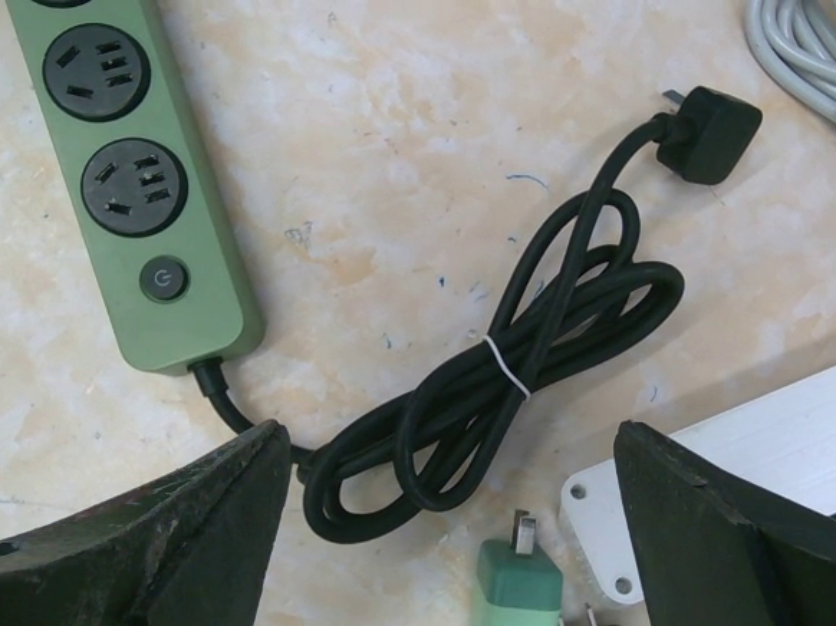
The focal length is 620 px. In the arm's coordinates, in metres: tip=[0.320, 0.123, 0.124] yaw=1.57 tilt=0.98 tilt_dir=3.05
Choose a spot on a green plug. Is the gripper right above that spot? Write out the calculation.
Green plug: at (516, 596)
Where the gripper would land: (432, 428)
Error right in the image ≈ 0.029 m
Error up in the image ≈ -0.058 m
Image right, in the arm's axes = (cos(yaw), sin(yaw)) = (cos(1.57), sin(1.57)) = (0.001, 1.000)
Image up, in the arm's axes = (-sin(yaw), cos(yaw)) = (-1.000, 0.001)
Move = error right × image right + error up × image up = 0.029 × (0.001, 1.000) + (-0.058) × (-1.000, 0.001) = (0.058, 0.029) m
Goal = tip + move = (0.320, 0.123) + (0.058, 0.029) = (0.378, 0.152) m
Distance to move = √(0.058² + 0.029²) = 0.065 m
Lined up (within 0.02 m)? 0.065 ≥ 0.02, so no
